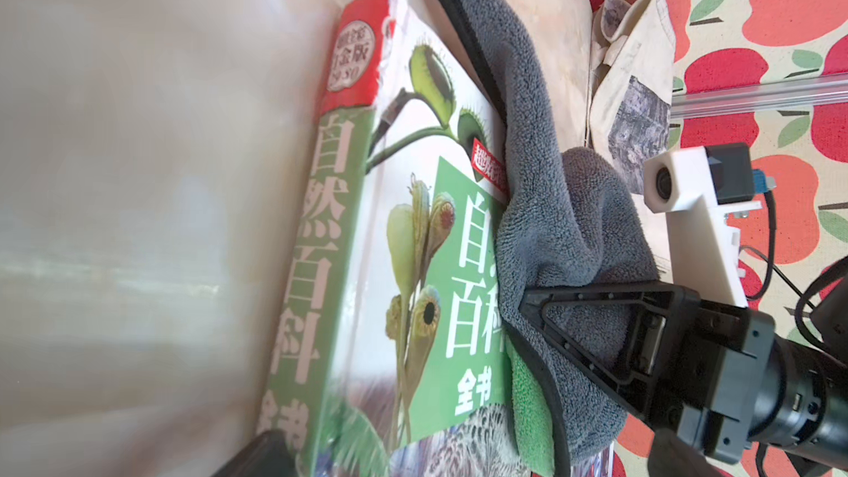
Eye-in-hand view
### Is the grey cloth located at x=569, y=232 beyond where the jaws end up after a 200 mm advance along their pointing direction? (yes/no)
no

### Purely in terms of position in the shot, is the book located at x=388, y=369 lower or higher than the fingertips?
In the shot, the book located at x=388, y=369 appears higher than the fingertips.

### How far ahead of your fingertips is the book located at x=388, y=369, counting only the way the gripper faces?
That'd be 2.8 cm.

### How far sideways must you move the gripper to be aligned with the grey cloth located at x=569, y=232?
Around 5.1 cm right.

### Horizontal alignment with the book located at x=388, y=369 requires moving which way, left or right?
Left, that's it.

